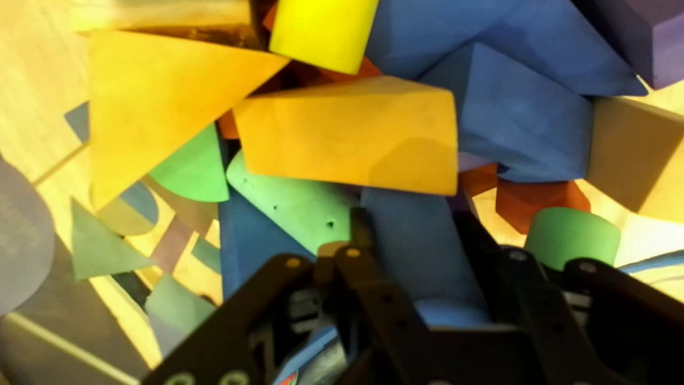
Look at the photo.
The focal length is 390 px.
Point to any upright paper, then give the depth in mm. Not in view.
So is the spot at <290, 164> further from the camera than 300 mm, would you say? No.
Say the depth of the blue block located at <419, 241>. 137 mm.
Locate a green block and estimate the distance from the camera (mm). <296, 200>, 189 mm
